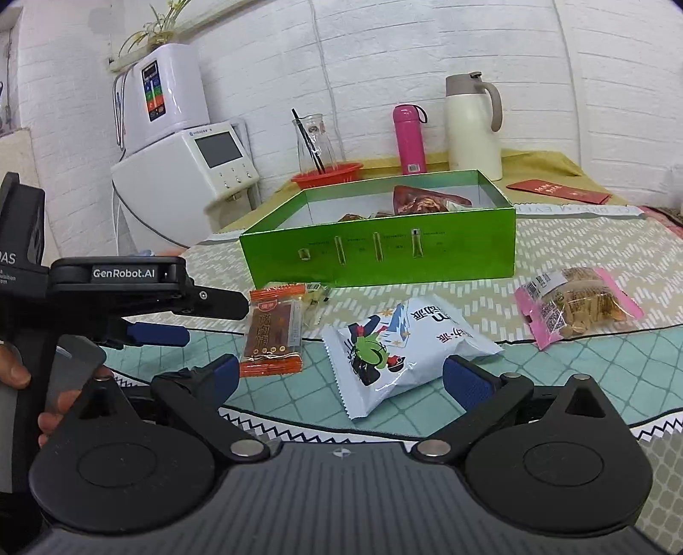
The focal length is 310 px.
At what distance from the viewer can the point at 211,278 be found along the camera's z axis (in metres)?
0.421

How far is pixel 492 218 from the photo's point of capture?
0.822 ft

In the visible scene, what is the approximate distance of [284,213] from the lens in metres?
0.426

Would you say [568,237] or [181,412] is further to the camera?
[568,237]

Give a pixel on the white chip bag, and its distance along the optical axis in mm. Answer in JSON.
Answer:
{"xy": [397, 346], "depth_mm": 190}

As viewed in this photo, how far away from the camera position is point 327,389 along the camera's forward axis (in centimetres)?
20.1

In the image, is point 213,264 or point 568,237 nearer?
point 568,237

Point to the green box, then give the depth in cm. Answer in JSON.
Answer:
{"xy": [380, 252], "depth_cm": 29.2}

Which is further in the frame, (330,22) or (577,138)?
(330,22)

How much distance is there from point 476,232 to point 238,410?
23.7 cm

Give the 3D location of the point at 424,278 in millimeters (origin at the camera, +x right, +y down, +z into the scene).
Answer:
(77, 1, 294)

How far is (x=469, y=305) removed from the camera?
0.251 metres

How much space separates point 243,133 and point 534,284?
91.6 centimetres

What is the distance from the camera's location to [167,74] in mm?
636

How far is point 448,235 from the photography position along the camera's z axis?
268 mm

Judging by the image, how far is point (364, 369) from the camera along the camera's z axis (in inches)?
7.27

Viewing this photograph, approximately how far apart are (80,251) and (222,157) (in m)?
0.590

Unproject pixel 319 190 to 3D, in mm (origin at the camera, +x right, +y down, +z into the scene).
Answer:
(-37, -138, 489)

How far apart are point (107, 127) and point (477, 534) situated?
1.328 meters
